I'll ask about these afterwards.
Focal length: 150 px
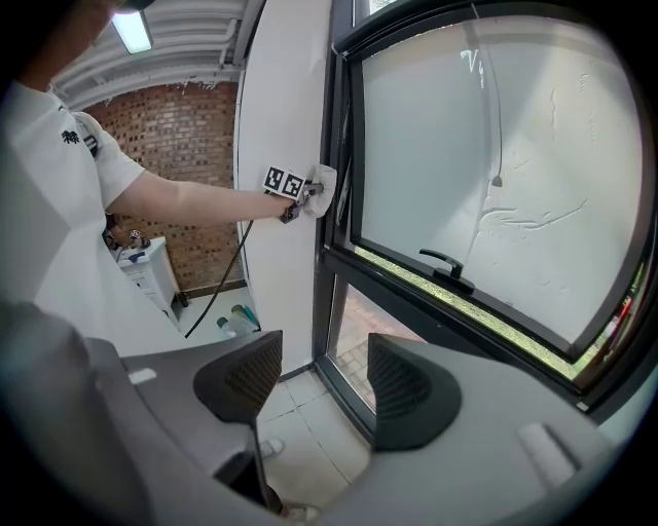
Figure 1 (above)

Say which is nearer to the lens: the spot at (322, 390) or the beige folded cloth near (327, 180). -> beige folded cloth near (327, 180)
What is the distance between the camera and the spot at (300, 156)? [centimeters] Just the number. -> 44.5
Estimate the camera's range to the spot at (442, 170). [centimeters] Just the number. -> 28.7
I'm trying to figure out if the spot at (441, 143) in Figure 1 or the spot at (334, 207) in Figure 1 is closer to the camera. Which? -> spot at (441, 143) in Figure 1
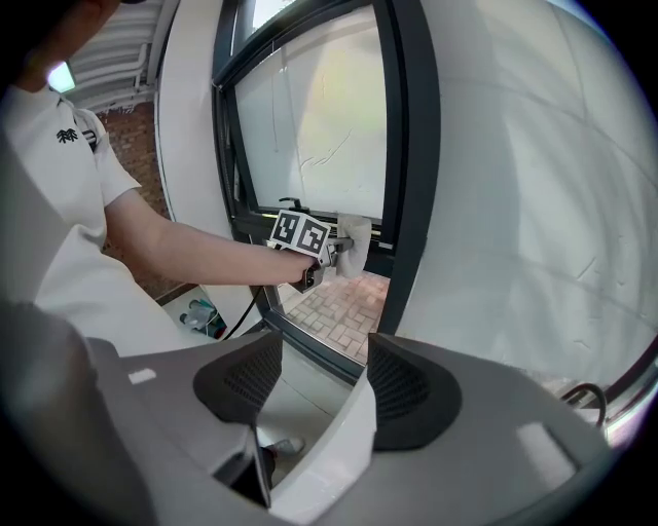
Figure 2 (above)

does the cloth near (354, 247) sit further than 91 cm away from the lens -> No
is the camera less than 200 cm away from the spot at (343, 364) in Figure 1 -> Yes
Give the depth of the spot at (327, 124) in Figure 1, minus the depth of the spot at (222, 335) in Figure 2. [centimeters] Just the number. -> -67.4
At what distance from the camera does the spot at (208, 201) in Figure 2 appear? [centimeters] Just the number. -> 65.6
